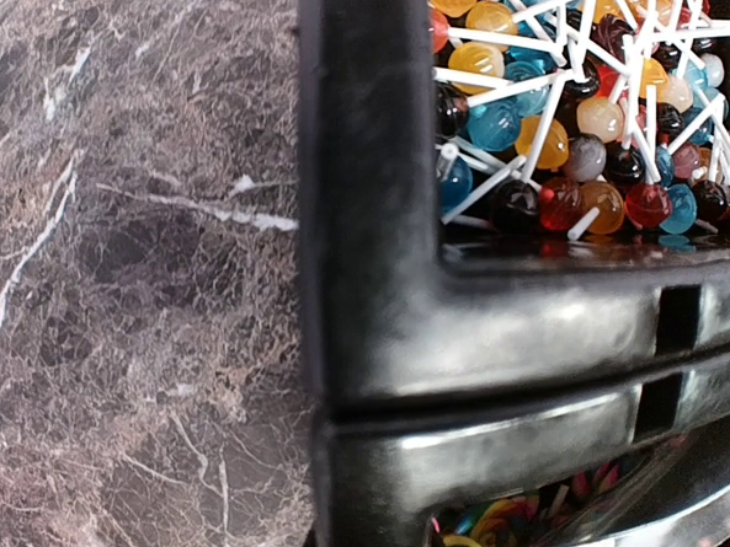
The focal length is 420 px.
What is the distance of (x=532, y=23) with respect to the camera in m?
0.113

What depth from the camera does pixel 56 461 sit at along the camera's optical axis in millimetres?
185

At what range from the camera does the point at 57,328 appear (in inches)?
7.08

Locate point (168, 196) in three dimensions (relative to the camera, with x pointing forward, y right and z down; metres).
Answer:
(0.176, -0.090, -0.035)

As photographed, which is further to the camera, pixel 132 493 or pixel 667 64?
pixel 132 493

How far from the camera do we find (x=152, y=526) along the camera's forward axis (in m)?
0.188

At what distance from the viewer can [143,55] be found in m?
0.171

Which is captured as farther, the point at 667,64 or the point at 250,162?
the point at 250,162

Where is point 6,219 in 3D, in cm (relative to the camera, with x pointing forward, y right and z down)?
(17.5, -20.0, -3.0)

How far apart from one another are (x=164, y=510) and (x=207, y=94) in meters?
0.215

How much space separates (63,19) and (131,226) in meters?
0.139

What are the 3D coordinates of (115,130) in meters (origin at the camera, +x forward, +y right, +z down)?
(0.173, -0.122, -0.069)

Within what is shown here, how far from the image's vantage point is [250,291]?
0.179 m

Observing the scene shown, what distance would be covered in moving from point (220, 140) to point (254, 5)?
0.231ft

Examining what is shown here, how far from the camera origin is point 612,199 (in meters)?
0.112

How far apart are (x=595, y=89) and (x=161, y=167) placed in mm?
179

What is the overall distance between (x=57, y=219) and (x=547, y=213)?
22.0cm

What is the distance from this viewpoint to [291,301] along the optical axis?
17.9 cm

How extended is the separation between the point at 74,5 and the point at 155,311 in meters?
0.185

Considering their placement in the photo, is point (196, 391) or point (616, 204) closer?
point (616, 204)

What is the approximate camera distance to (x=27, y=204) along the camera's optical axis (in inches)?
6.89
